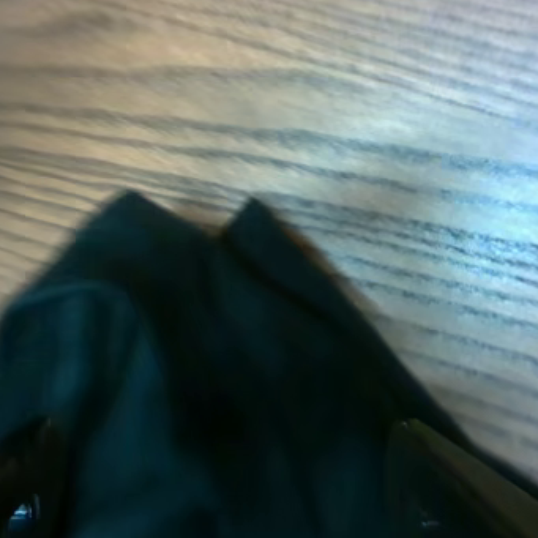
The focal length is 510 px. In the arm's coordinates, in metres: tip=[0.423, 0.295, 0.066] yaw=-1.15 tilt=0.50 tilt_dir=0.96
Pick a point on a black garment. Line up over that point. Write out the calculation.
Black garment: at (224, 392)
Spot straight below the gripper: (284, 366)
Offset right in the image ≈ -0.019 m
Offset up in the image ≈ -0.009 m
Image right, in the arm's axes = (cos(yaw), sin(yaw)) = (cos(-1.15), sin(-1.15)) = (0.408, -0.913)
Image up, in the arm's axes = (-sin(yaw), cos(yaw)) = (0.913, 0.408)
Move = offset right · image right + offset up · image up = -0.019 · (0.408, -0.913) + (-0.009) · (0.913, 0.408) = (-0.016, 0.014) m
Target = tip + move = (0.423, 0.295) + (-0.016, 0.014) = (0.407, 0.309) m
Length of the move = √((-0.016)² + 0.014²) = 0.021 m
Lined up before moving (within 0.02 m)? 0.021 ≥ 0.02, so no
